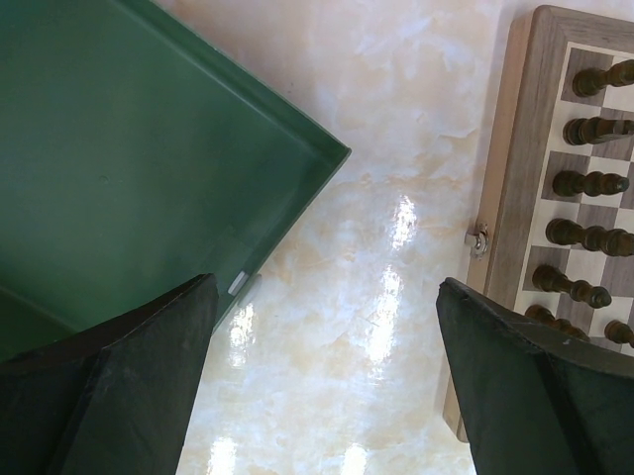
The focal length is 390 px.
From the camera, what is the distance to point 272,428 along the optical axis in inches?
10.75

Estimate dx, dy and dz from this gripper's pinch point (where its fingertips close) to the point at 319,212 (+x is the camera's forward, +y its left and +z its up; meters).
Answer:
(0.101, 0.003, 0.036)

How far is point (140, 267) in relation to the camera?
237 millimetres

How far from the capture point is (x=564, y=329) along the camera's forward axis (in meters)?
0.23

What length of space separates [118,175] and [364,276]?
165 millimetres

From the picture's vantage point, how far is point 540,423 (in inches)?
3.02

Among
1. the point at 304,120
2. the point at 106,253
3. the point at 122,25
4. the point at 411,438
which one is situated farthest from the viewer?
the point at 411,438

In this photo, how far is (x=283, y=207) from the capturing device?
0.24m

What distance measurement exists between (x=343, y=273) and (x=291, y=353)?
6.6cm

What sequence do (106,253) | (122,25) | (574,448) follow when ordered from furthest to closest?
(106,253) > (122,25) > (574,448)

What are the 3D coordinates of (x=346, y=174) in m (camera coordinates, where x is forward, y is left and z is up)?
(0.249, -0.015, 0.041)

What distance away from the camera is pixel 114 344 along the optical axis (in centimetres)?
8.2

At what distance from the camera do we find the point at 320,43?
23.2 cm

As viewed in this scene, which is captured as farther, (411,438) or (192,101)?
(411,438)

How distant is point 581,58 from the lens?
0.767ft

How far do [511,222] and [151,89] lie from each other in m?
0.23

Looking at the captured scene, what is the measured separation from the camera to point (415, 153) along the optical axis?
254mm

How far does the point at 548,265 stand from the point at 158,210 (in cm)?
25.3

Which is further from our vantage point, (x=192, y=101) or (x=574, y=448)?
(x=192, y=101)

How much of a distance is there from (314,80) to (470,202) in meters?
0.13

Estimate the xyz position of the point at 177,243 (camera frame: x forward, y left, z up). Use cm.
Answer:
(23.8, 8.9, -0.4)

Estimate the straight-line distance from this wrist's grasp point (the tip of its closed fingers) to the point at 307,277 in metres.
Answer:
0.11

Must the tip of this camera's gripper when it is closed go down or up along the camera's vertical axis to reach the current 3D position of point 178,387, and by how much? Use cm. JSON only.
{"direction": "down", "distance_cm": 2.5}

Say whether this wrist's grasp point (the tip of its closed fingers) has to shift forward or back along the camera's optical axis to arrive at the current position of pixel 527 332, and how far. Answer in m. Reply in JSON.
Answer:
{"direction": "back", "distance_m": 0.058}

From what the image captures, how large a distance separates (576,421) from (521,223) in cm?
20.6

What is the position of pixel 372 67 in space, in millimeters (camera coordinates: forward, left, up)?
(239, -32, 106)
